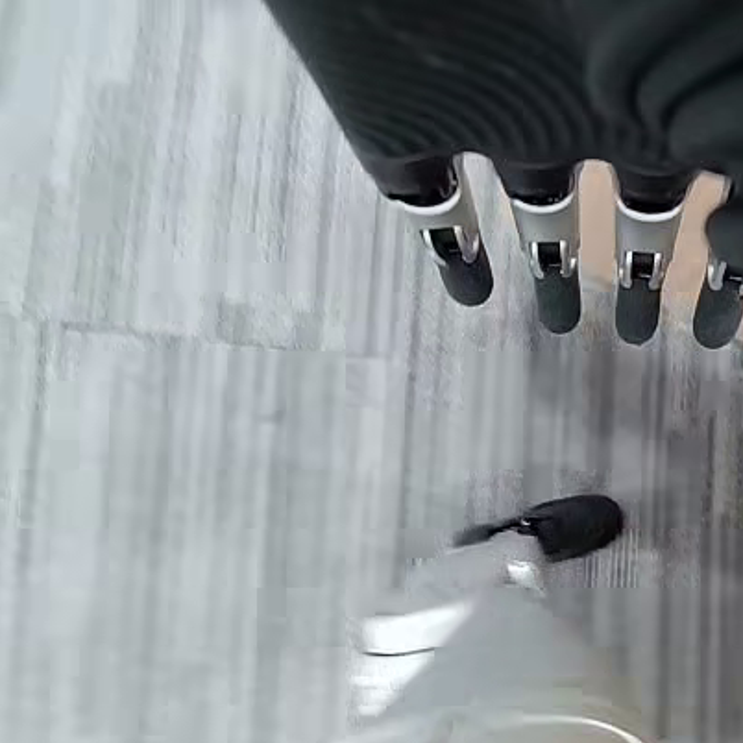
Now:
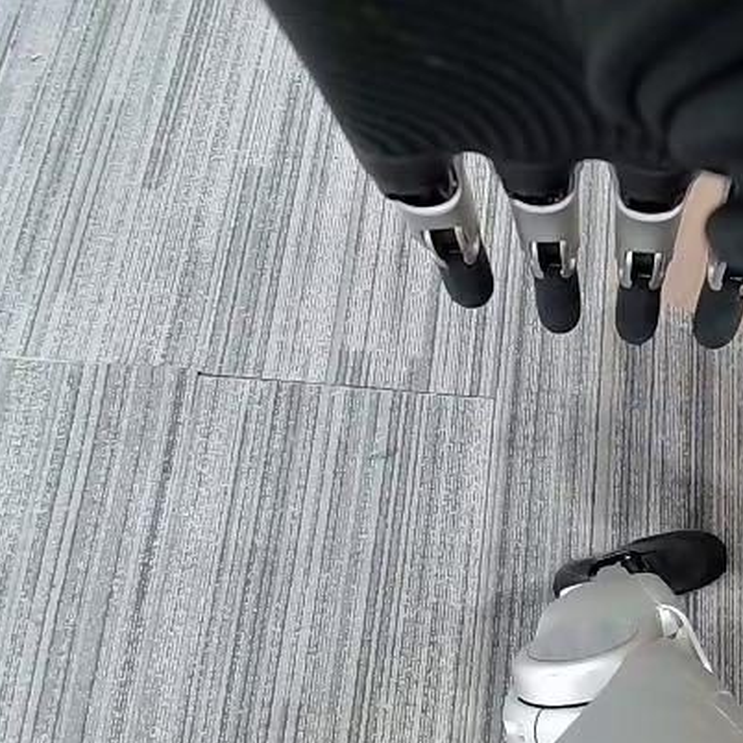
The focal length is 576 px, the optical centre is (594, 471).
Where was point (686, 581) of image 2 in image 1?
[580, 543]
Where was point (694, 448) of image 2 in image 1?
[597, 413]
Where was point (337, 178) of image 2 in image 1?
[207, 98]
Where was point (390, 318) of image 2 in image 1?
[274, 267]
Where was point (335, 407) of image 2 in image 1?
[217, 365]
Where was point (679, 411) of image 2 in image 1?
[583, 376]
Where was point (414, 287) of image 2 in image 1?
[299, 231]
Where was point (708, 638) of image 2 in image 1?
[601, 598]
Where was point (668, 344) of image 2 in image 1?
hidden
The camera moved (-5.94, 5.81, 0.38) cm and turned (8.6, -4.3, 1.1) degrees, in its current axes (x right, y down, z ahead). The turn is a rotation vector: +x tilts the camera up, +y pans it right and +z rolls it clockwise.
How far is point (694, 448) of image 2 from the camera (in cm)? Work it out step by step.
Match in image 1: (597, 413)
Lens distortion: small
With the camera's turn undone = (597, 413) rotated by (-8.6, 4.3, -1.1) degrees = (640, 499)
Disparity in x = 640 - 694 = -54 px
Pixels from centre = 640 - 594 = 46 px
Depth = (focal length * move right - pixels from centre * move ahead) / disparity = (576 * (-5.94) - 46 * 0.38) / (-54) = (-3421.44 - 17.48) / (-54) = -3438.92 / (-54) = 63.7 cm
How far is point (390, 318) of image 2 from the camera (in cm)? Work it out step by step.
Match in image 1: (274, 267)
Lens distortion: small
With the camera's turn undone = (274, 267) rotated by (-8.6, 4.3, -1.1) degrees = (337, 371)
Disparity in x = 337 - 390 = -53 px
Pixels from centre = 337 - 594 = -257 px
Depth = (focal length * move right - pixels from centre * move ahead) / disparity = (576 * (-5.94) - (-257) * 0.38) / (-53) = (-3421.44 - (-97.66)) / (-53) = -3323.78 / (-53) = 62.7 cm
